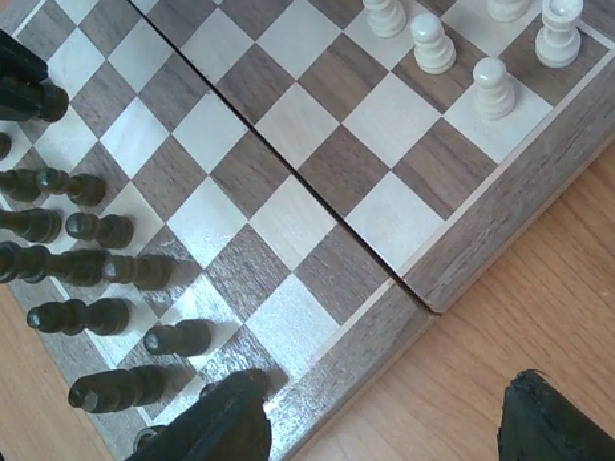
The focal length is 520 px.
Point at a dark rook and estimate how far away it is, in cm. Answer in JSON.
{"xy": [102, 316], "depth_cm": 22.1}
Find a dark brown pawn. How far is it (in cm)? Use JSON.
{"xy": [85, 189], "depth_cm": 24.2}
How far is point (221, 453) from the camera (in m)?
0.07
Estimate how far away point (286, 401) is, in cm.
20.6
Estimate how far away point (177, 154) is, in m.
0.24
